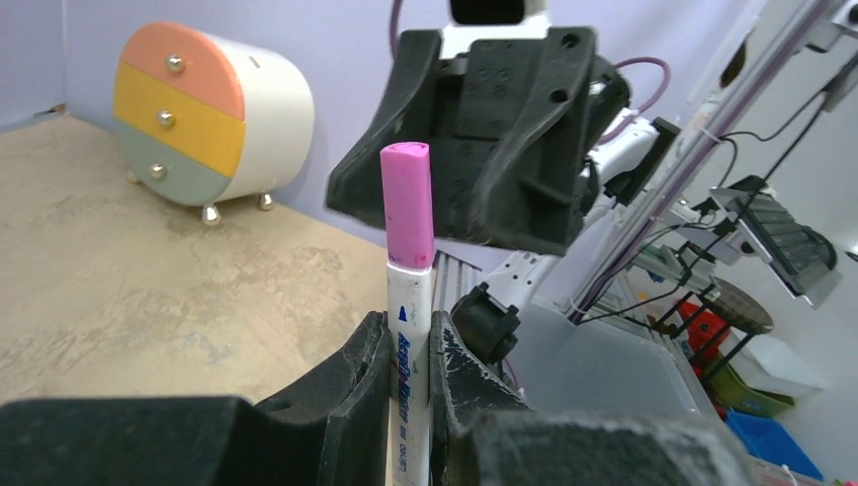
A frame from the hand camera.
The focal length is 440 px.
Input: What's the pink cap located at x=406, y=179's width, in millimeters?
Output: 12 mm
